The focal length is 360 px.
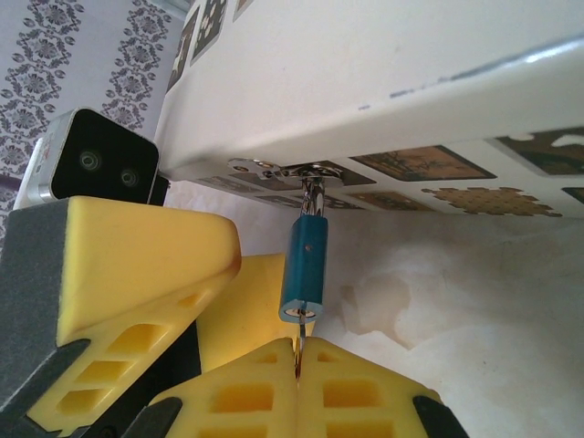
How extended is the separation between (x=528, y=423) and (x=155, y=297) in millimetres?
103

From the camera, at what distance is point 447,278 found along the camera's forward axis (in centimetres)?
12.6

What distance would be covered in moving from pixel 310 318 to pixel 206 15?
0.136m

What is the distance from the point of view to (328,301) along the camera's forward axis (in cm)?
17.6

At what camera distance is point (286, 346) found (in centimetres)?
8.5

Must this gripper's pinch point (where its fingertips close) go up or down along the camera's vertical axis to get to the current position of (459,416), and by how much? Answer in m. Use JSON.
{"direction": "down", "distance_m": 0.026}

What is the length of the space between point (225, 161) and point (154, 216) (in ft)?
0.131

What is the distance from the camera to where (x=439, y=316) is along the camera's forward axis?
0.412 ft

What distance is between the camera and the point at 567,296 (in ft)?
0.316

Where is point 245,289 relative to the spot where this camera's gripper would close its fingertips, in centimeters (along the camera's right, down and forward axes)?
(-1.7, -1.2, 3.0)

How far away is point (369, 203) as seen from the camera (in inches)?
5.64

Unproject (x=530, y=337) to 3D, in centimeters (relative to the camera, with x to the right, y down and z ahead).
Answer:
(6.8, 3.3, 10.1)

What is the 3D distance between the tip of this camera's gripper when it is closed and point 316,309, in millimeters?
14

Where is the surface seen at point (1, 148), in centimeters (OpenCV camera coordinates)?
(-44.7, -11.5, 54.6)

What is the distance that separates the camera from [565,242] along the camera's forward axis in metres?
0.099

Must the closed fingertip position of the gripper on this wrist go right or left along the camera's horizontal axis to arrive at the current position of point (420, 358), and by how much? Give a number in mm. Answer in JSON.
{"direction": "right", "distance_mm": 45}

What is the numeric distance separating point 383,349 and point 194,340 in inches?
2.87

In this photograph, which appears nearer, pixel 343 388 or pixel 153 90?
pixel 343 388

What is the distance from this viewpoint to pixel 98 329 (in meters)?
0.070

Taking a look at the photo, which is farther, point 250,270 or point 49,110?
point 49,110

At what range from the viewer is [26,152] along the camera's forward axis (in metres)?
0.563

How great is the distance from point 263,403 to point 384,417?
0.99 inches

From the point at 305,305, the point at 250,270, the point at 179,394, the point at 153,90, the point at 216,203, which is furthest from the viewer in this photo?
the point at 153,90

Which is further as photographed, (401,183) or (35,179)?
(35,179)

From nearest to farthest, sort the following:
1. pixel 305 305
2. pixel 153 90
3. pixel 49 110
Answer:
pixel 305 305 → pixel 49 110 → pixel 153 90

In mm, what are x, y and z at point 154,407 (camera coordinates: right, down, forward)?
(-24, 32, 61)

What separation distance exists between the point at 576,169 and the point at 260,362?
0.072 m
